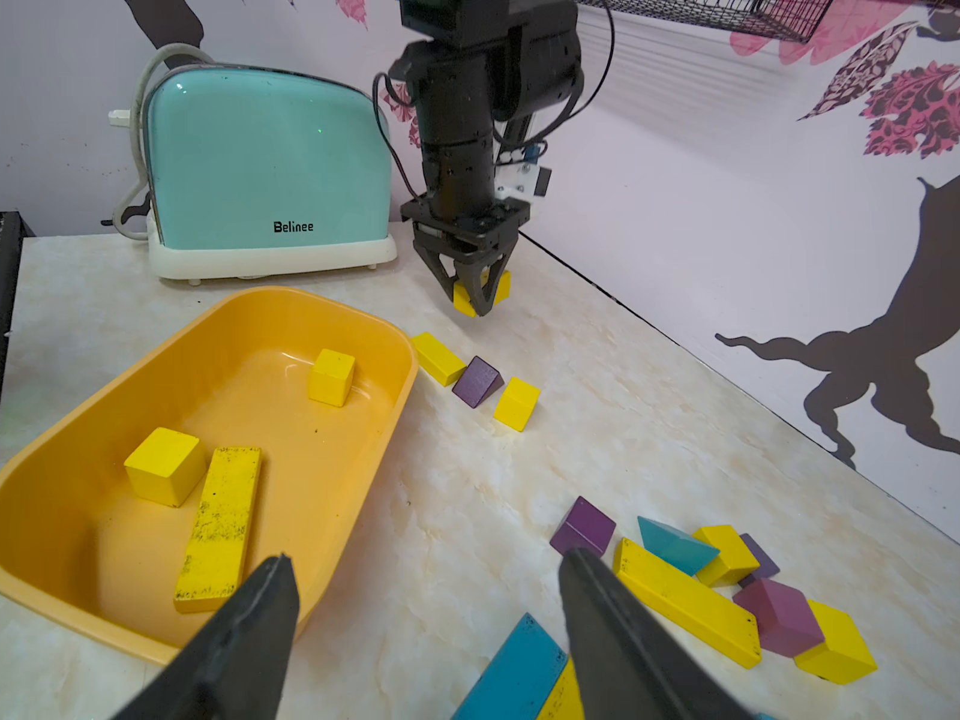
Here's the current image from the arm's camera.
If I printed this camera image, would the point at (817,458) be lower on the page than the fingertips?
No.
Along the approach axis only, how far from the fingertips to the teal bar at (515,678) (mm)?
Roughly 57 millimetres.
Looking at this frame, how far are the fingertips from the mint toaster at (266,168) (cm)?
Roughly 41.0 centimetres.
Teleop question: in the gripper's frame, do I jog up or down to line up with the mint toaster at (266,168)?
Up.
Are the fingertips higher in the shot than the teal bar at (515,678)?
Yes.
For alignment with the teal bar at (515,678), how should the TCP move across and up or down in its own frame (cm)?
4.6 centimetres to the right; 15.7 centimetres down.
